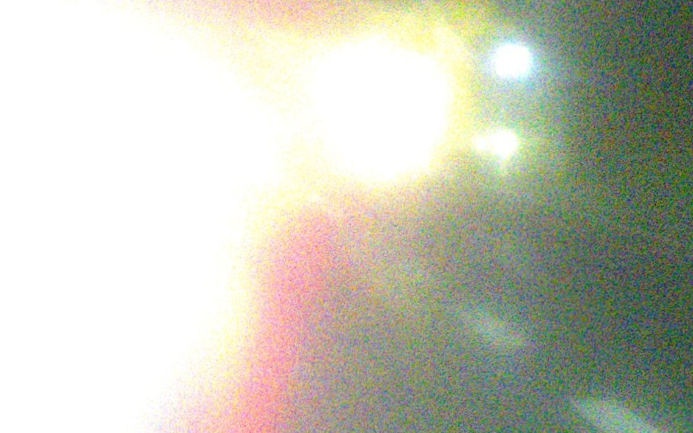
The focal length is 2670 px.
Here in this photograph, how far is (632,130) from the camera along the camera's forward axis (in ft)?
188

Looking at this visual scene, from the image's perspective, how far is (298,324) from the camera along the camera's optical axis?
26929 mm

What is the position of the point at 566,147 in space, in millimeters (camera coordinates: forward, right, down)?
(57368, 4689, -1464)

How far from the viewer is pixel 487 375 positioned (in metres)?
57.6

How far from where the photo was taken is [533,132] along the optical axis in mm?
57327

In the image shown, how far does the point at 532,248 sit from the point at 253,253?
31.1 meters

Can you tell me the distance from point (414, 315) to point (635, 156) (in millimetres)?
5814

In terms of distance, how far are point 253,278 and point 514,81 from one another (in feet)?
102

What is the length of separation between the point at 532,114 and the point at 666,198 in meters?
3.33

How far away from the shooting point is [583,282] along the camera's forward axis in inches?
2263

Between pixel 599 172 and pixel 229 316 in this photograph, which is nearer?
pixel 229 316

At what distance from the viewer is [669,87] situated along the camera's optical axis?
5728 cm

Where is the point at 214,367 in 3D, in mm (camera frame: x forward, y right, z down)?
(26688, -1314, 1498)

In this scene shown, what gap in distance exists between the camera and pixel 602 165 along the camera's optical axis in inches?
2257

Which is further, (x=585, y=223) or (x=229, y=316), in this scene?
(x=585, y=223)

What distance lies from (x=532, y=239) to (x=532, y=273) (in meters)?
0.73

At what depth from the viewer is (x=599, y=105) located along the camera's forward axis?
2256 inches

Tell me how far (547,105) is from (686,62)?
306 centimetres

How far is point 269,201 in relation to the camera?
26861mm

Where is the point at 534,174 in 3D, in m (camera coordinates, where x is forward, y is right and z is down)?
(57.44, 4.02, -0.91)
